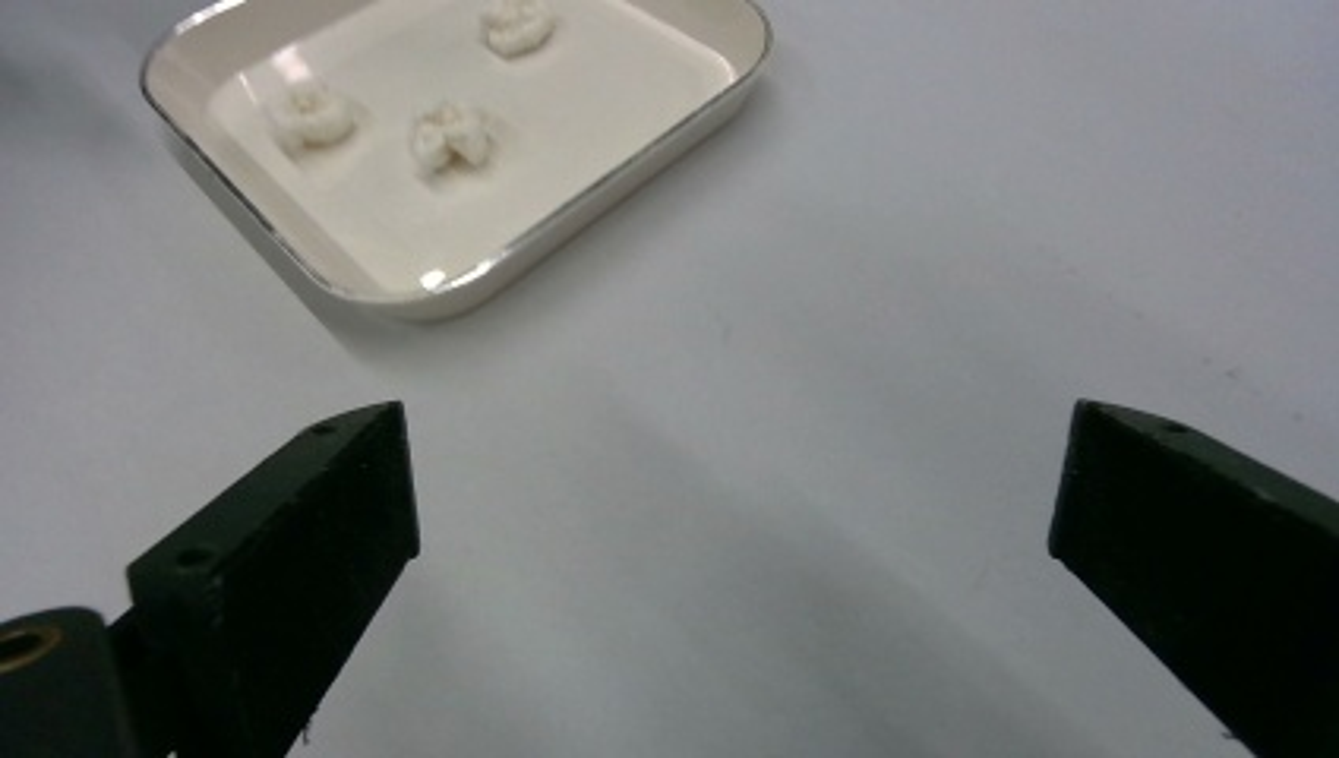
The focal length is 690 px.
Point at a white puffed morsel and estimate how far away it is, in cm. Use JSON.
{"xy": [450, 134], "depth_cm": 18.9}
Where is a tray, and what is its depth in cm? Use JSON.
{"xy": [412, 241], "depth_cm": 18.6}
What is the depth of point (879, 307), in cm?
17.3
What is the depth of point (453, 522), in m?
0.15
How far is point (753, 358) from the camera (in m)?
0.17
